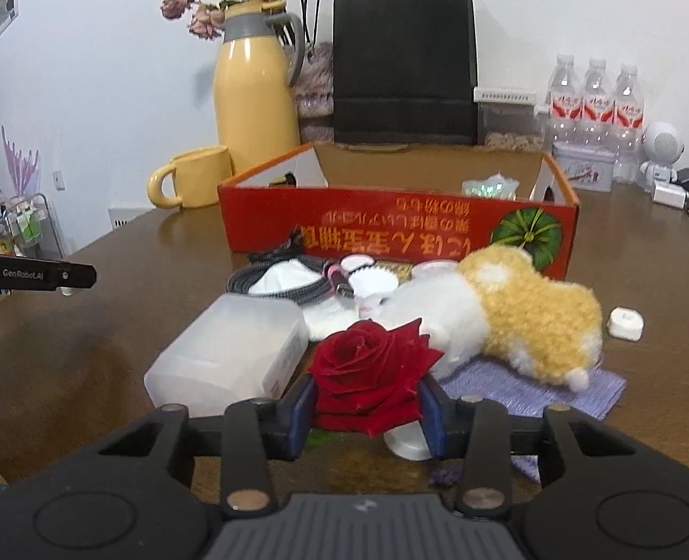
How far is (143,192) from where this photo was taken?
3.874ft

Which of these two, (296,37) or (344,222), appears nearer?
(344,222)

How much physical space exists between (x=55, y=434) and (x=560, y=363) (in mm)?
301

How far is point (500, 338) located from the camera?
20.4 cm

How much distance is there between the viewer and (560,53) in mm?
580

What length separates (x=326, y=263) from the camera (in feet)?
1.041

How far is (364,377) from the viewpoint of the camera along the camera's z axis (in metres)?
0.123

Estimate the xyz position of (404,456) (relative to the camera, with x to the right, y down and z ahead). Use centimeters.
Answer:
(2.8, 8.3, 17.6)

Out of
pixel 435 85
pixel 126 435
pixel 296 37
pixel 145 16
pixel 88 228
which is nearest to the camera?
pixel 126 435

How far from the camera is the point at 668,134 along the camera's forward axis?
501mm

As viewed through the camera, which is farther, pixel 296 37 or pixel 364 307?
pixel 296 37

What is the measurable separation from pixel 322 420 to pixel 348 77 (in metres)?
0.683

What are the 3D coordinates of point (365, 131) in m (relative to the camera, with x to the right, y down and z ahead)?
(0.036, -0.270, 0.700)

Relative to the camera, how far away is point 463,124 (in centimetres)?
61.7

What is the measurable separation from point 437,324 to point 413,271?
127 millimetres

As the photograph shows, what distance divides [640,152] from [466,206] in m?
0.544

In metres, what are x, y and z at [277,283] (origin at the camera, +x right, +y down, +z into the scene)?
(-0.053, 0.003, 0.316)

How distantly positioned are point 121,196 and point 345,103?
3.134 feet

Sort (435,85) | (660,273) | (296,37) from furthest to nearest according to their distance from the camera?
(435,85), (296,37), (660,273)

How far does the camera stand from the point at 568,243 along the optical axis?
0.285 metres

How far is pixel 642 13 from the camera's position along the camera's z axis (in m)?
0.463

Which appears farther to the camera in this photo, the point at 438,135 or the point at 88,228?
the point at 88,228

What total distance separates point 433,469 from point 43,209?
1.984 meters
